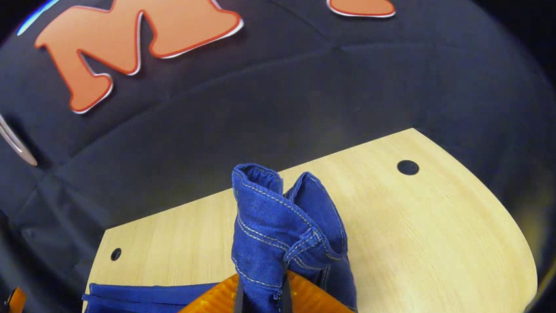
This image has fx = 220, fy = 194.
The distance between the camera and point <382, 72> comes out to 406 mm.
From the lens, point <125, 91> is about 330 mm away.
Looking through the camera, point <175, 254> is about 402 mm away.
